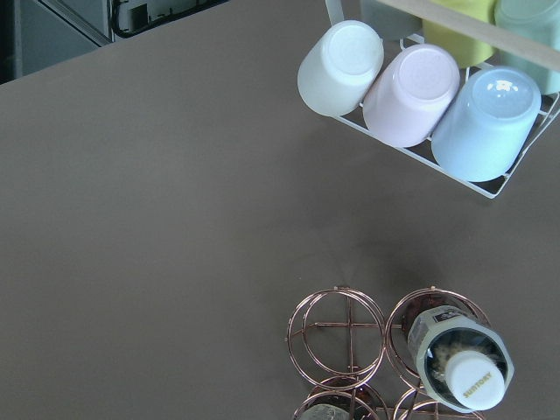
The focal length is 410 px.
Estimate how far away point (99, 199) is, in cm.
59.0
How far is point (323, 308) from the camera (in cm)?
47.5
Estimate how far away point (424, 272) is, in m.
0.448
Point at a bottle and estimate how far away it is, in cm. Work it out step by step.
Position in the image: (461, 359)
Endpoints: (417, 367), (498, 335)
Span in the image = √((498 − 417)² + (367 − 335)²) = 87 px
Real span ≈ 6.4 cm
Depth = focal length × real span ÷ span in the image = 410 × 6.4 ÷ 87 = 30.2 cm
